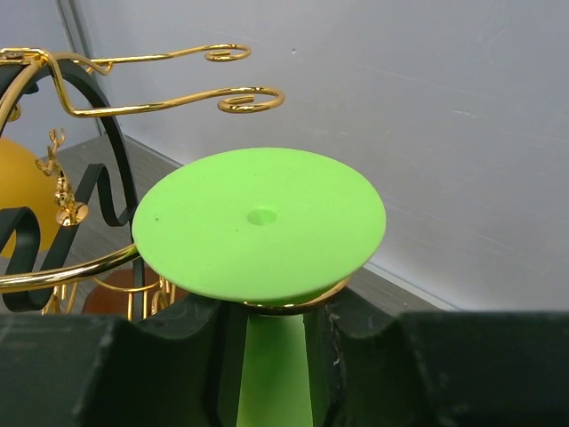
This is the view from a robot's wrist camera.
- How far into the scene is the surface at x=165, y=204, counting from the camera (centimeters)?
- ~10.6 centimeters
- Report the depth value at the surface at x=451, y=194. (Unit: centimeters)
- ~36.6 centimeters
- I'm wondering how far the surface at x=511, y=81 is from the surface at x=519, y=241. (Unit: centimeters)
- ~15.6 centimeters
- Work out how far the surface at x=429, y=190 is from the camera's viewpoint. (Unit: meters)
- ~0.379 meters
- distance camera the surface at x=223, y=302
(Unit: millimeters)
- ~91 millimeters
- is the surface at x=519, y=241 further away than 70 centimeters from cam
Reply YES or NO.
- NO
